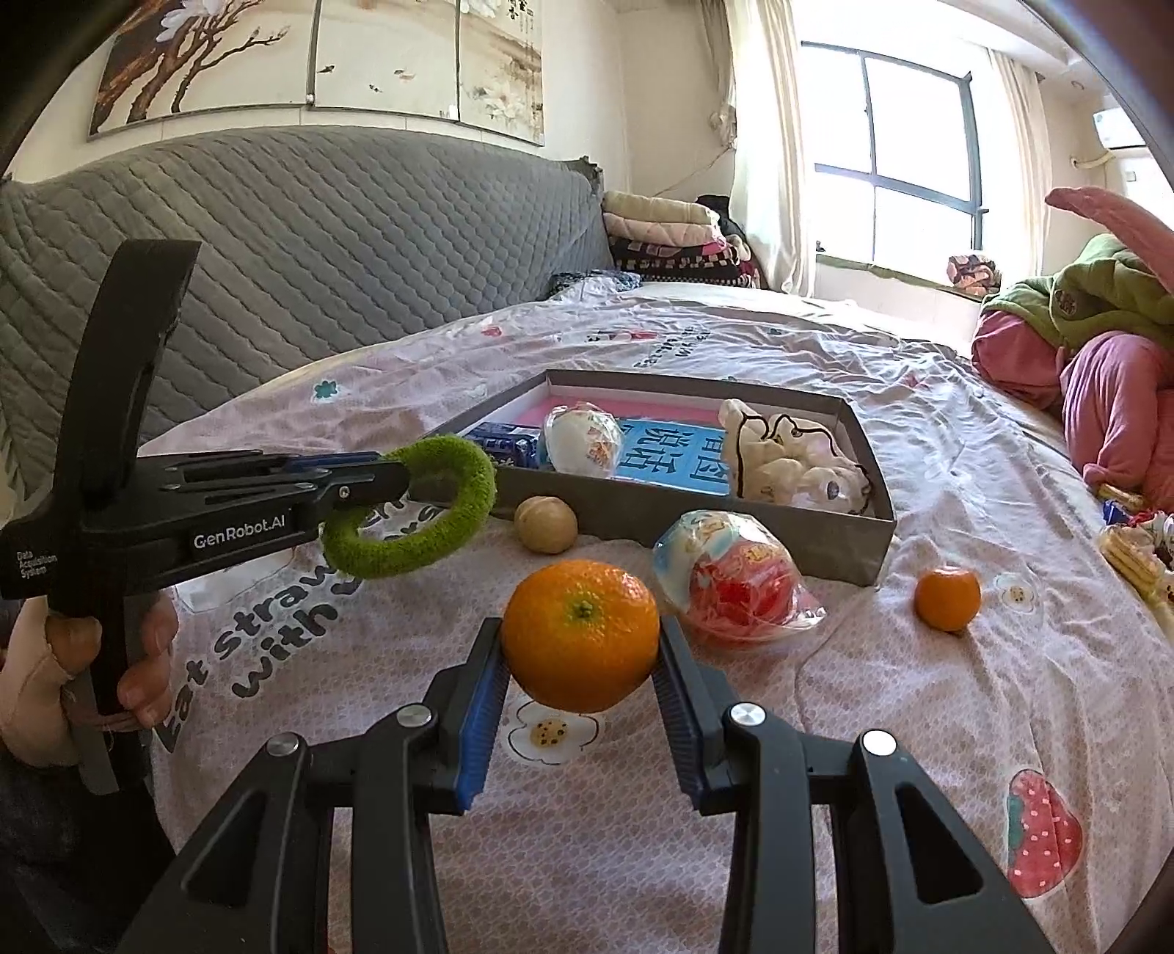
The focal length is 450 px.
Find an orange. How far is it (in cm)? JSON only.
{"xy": [580, 624], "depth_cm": 9.8}
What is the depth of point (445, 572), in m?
0.221
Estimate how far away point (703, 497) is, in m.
0.214
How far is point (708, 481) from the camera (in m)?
0.291
